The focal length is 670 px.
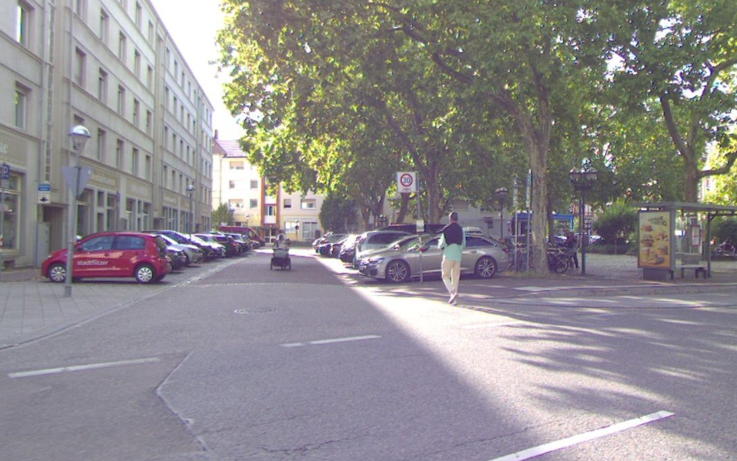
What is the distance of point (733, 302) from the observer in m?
13.7

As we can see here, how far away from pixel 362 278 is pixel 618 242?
34330mm

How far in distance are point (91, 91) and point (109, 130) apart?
423 cm

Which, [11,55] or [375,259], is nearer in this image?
[375,259]

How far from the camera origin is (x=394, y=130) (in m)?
42.1

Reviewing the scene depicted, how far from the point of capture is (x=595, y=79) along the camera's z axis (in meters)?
30.0

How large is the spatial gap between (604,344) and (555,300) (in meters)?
5.70

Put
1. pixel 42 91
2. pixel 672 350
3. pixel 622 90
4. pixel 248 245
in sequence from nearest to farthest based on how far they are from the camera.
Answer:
pixel 672 350, pixel 622 90, pixel 42 91, pixel 248 245

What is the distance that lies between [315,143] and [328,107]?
4.13 metres

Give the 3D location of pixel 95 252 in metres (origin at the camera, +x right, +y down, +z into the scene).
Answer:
(-7.93, 0.61, 19.78)

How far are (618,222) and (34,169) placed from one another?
3977cm

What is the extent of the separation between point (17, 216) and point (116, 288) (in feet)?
38.0

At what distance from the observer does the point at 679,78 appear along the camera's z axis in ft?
68.6

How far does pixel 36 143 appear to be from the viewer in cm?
2647

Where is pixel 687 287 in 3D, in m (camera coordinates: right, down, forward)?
(8.93, 1.52, 18.28)

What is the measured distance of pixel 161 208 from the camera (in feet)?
178

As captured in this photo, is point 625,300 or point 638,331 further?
point 625,300

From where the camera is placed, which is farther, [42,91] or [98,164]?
[98,164]

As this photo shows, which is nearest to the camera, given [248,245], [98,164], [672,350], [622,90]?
[672,350]

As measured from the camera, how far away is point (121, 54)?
39902 mm

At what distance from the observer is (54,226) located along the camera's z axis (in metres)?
29.2

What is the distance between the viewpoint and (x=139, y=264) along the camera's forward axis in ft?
65.1

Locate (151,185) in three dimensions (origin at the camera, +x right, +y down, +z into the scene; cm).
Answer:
(-1617, -329, 5063)
